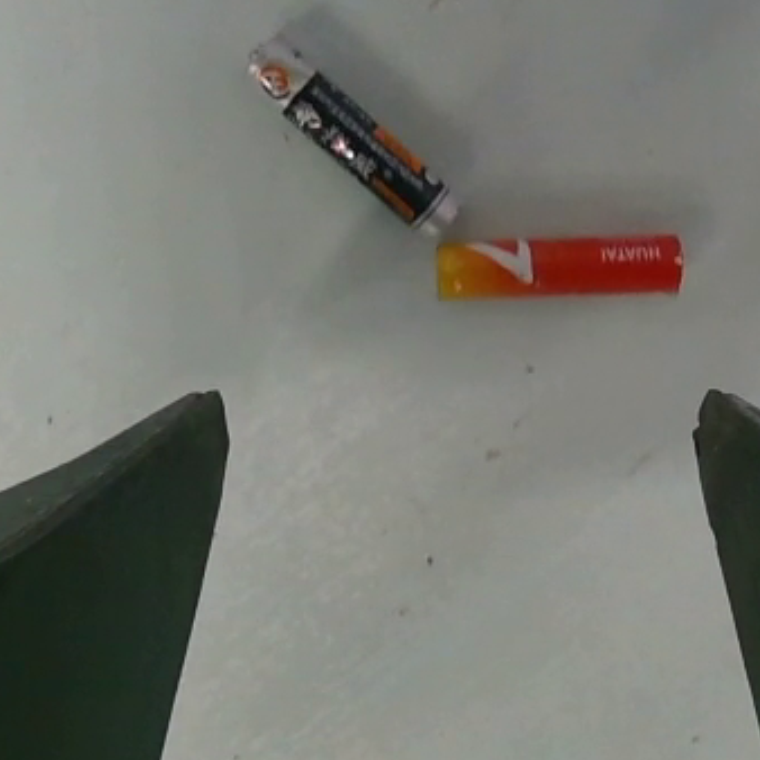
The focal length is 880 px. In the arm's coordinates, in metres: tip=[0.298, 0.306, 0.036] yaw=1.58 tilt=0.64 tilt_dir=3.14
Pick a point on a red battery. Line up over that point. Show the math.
Red battery: at (558, 266)
Spot straight below the gripper: (459, 372)
Offset right in the picture: about 0.017 m
Offset up in the picture: about 0.023 m
Picture right, in the arm's axes = (cos(yaw), sin(yaw)) = (cos(1.58), sin(1.58)) = (-0.009, 1.000)
Picture up, in the arm's axes = (-sin(yaw), cos(yaw)) = (-1.000, -0.009)
Move = offset right * picture right + offset up * picture up = 0.017 * (-0.009, 1.000) + 0.023 * (-1.000, -0.009) = (-0.023, 0.017) m
New position = tip + move = (0.298, 0.306) + (-0.023, 0.017) = (0.275, 0.323) m
Distance to move = sqrt((-0.023)^2 + 0.017^2) = 0.029 m
Lined up before moving (within 0.02 m)? 0.029 >= 0.02, so no
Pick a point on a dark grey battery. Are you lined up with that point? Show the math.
Dark grey battery: at (349, 138)
Spot straight below the gripper: (459, 372)
Offset right in the picture: about -0.018 m
Offset up in the picture: about 0.044 m
Picture right, in the arm's axes = (cos(yaw), sin(yaw)) = (cos(1.58), sin(1.58)) = (-0.009, 1.000)
Picture up, in the arm's axes = (-sin(yaw), cos(yaw)) = (-1.000, -0.009)
Move = offset right * picture right + offset up * picture up = -0.018 * (-0.009, 1.000) + 0.044 * (-1.000, -0.009) = (-0.044, -0.018) m
New position = tip + move = (0.298, 0.306) + (-0.044, -0.018) = (0.254, 0.288) m
Distance to move = sqrt((-0.044)^2 + (-0.018)^2) = 0.048 m
Lined up (within 0.02 m)? 0.048 >= 0.02, so no
